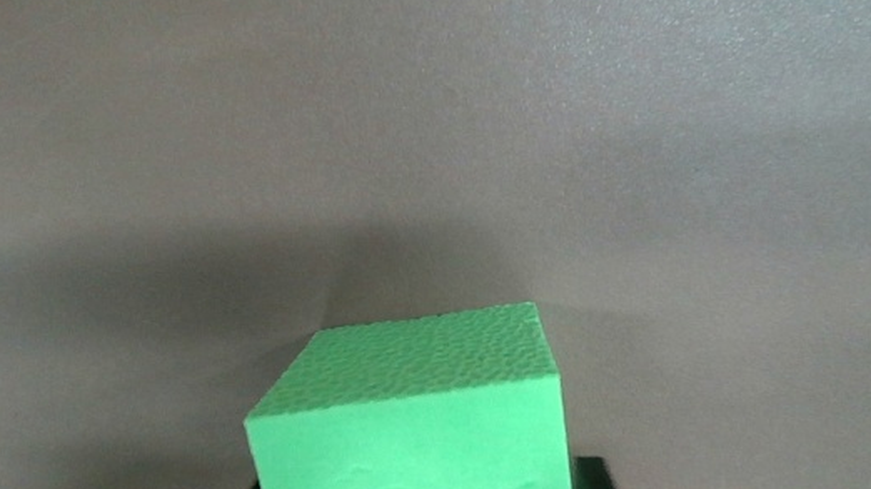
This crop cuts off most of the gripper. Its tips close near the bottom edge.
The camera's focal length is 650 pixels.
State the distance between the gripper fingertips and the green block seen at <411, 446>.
~50 millimeters.

